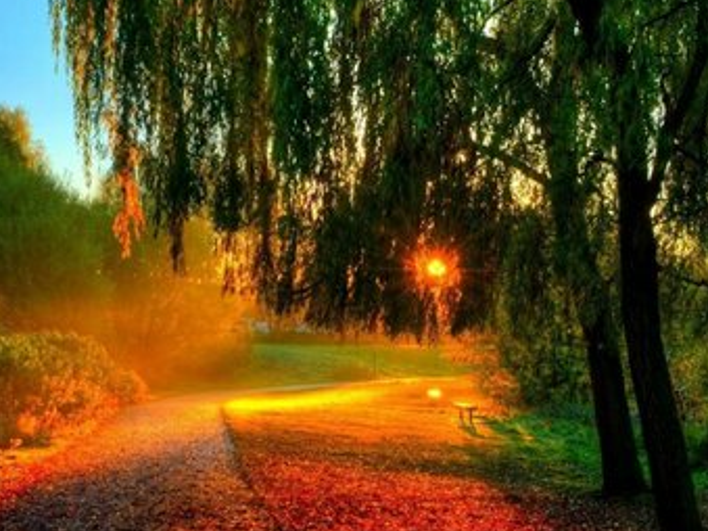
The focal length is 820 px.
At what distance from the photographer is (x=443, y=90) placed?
5.53 meters

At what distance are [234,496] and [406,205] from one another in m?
4.10

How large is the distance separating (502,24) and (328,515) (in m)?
5.31

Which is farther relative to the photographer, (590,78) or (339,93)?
(339,93)

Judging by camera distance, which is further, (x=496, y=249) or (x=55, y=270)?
(x=55, y=270)

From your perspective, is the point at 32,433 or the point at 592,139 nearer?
the point at 592,139

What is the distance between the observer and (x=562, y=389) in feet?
63.0

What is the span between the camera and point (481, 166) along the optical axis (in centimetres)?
816

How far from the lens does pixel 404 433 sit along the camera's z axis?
1731cm

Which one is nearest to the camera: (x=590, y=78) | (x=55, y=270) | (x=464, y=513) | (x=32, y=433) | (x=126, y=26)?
(x=590, y=78)

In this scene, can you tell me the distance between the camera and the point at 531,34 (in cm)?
692

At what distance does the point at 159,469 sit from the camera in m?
11.5

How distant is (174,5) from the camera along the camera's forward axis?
7314 millimetres

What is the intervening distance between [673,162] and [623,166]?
1.43 m

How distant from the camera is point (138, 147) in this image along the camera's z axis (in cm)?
857

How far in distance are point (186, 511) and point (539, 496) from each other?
14.7 feet

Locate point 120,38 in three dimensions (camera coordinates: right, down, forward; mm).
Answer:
(-2251, -2194, 8087)

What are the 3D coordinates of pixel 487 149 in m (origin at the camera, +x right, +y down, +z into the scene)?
(1.05, -0.91, 6.38)

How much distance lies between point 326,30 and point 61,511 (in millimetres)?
6448

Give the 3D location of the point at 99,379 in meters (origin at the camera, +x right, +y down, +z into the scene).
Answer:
(-6.00, 2.69, 19.97)

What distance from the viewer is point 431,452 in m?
14.5

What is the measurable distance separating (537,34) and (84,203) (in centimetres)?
2657

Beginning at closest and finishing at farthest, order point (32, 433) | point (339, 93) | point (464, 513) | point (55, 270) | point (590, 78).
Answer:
point (590, 78)
point (339, 93)
point (464, 513)
point (32, 433)
point (55, 270)
